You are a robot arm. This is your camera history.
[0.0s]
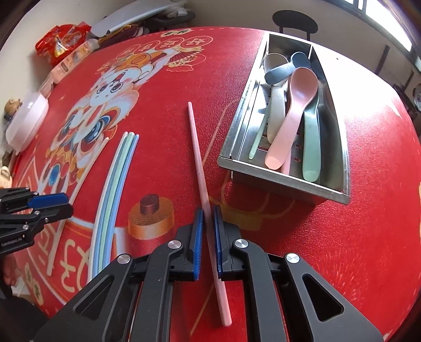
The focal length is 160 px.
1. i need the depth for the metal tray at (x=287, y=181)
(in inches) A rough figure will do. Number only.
4
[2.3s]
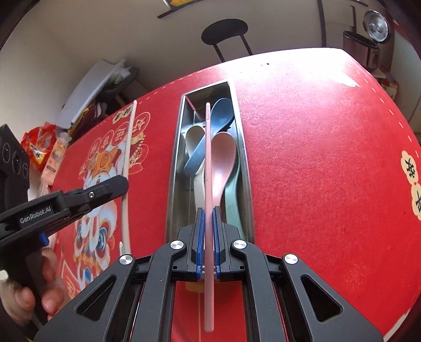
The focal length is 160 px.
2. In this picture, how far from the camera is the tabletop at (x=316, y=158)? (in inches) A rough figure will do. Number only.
7
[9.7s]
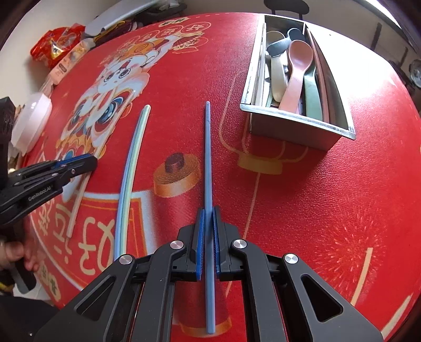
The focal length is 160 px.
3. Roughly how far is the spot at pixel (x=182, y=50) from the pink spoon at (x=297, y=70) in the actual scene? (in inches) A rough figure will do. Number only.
8
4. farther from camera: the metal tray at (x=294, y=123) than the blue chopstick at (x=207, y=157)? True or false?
False
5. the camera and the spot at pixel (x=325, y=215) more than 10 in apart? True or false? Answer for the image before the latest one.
False
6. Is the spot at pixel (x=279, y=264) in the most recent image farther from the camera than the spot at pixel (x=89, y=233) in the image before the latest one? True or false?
False
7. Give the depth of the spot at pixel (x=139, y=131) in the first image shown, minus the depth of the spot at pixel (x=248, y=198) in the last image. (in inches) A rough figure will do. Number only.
2
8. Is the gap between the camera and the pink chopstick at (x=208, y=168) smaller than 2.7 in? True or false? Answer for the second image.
False
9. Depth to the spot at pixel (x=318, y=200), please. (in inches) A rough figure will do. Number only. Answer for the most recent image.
4
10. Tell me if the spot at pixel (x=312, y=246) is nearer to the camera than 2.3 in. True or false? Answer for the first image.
False
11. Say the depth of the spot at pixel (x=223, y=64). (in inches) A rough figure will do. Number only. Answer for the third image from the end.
8
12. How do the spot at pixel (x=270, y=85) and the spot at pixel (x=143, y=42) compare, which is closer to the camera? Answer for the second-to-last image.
spot at pixel (x=270, y=85)
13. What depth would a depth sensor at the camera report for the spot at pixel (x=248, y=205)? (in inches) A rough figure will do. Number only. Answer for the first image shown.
5
